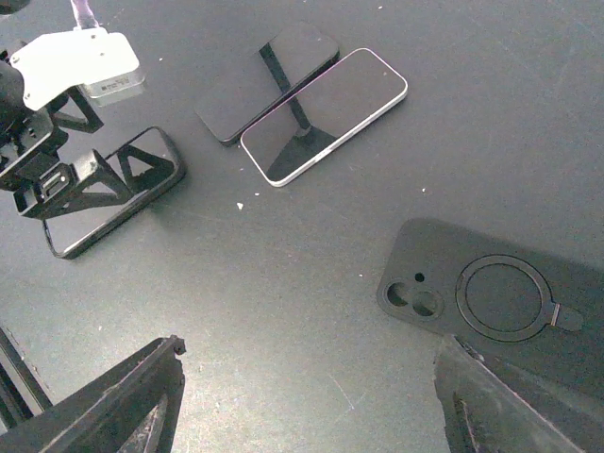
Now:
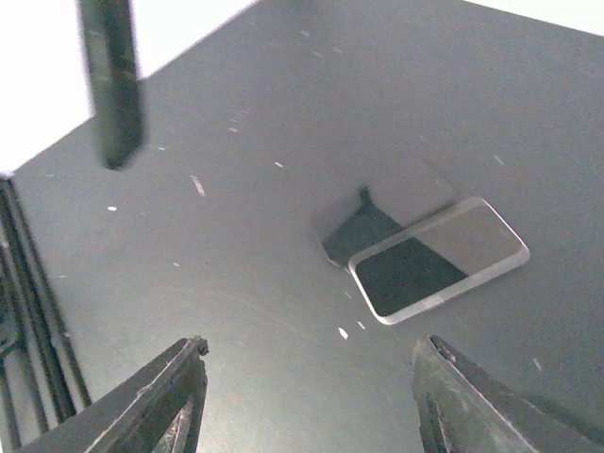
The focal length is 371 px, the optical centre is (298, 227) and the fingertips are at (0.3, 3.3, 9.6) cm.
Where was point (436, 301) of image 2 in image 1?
[325, 153]
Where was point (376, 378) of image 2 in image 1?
[276, 240]
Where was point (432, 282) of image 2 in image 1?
[320, 136]
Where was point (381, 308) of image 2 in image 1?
[274, 173]
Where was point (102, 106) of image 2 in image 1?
out of view
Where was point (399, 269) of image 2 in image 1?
[288, 131]
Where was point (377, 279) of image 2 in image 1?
[268, 146]
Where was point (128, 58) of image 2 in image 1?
out of view
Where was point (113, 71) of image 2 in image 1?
out of view
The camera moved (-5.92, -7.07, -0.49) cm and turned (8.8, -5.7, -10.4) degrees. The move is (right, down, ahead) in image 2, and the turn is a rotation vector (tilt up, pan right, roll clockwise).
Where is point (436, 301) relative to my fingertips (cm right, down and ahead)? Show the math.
In image 1: (325, 153)
Lens distortion: small
Corrected for the turn = (325, 153) rotated by (-8.8, 5.7, 10.4) degrees = (369, 219)
Shift in y = 219 - 301 = -82 px
Pixels from centre = 219 - 227 = -8 px
Depth = (focal length · move down - pixels from centre · move ahead) / shift = (371 · (-7.07) - (-8) · (-0.49)) / (-82) = (-2622.97 - 3.92) / (-82) = -2626.89 / (-82) = 32.0 cm
Right of the camera = (x - centre x) · depth / focal length = (436 - 298) · 32.0 / 371 = 11.9 cm
Down from the camera = (y - centre y) · depth / focal length = (301 - 227) · 32.0 / 371 = 6.4 cm
Offset = (right, down, depth) - fingertips = (11.9, 6.4, 32.0) - (0.3, 3.3, 9.6) = (11.6, 3.1, 22.4) cm
Between the fingers? no
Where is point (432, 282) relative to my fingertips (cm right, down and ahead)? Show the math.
In image 1: (320, 136)
Lens distortion: small
Corrected for the turn = (320, 136) rotated by (-8.8, 5.7, 10.4) degrees = (367, 202)
Shift in y = 202 - 282 = -80 px
Pixels from centre = 202 - 227 = -25 px
Depth = (focal length · move down - pixels from centre · move ahead) / shift = (371 · (-7.07) - (-25) · (-0.49)) / (-80) = (-2622.97 - 12.25) / (-80) = -2635.22 / (-80) = 32.9 cm
Right of the camera = (x - centre x) · depth / focal length = (432 - 298) · 32.9 / 371 = 11.9 cm
Down from the camera = (y - centre y) · depth / focal length = (282 - 227) · 32.9 / 371 = 4.9 cm
Offset = (right, down, depth) - fingertips = (11.9, 4.9, 32.9) - (0.3, 3.3, 9.6) = (11.6, 1.6, 23.3) cm
Between the fingers? no
